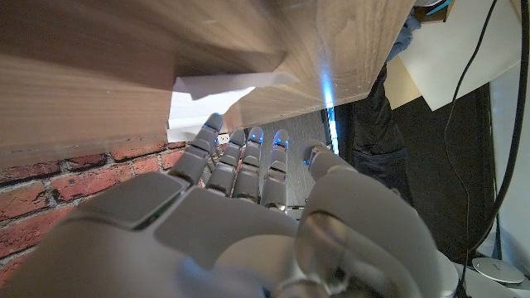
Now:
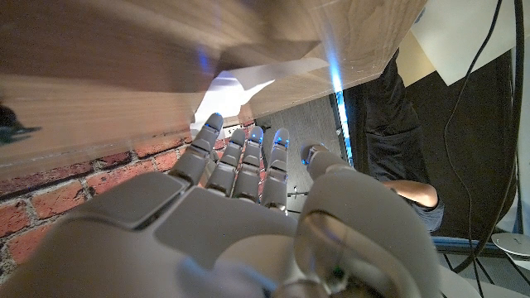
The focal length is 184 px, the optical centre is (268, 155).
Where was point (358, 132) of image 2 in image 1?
[347, 149]
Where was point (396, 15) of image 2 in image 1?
[371, 33]
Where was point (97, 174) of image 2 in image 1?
[64, 175]
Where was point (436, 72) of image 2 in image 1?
[421, 97]
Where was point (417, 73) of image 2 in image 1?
[404, 97]
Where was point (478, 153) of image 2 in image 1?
[459, 177]
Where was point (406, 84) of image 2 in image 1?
[393, 107]
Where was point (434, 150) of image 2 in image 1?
[419, 171]
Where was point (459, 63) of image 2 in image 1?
[443, 90]
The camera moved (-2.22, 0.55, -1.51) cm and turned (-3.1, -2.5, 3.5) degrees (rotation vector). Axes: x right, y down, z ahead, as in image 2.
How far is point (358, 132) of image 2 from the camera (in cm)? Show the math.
In image 1: (347, 149)
Lens distortion: small
Corrected for the turn = (347, 149) rotated by (3.1, 2.5, -3.5) degrees = (356, 134)
Shift in x = 356 − 358 = -2 px, too small to triangulate
Depth by eye ≈ 183.9 cm
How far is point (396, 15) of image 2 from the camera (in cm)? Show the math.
In image 1: (371, 33)
Lens distortion: small, but non-square pixels can throw off triangulation
Depth by eye ≈ 13.7 cm
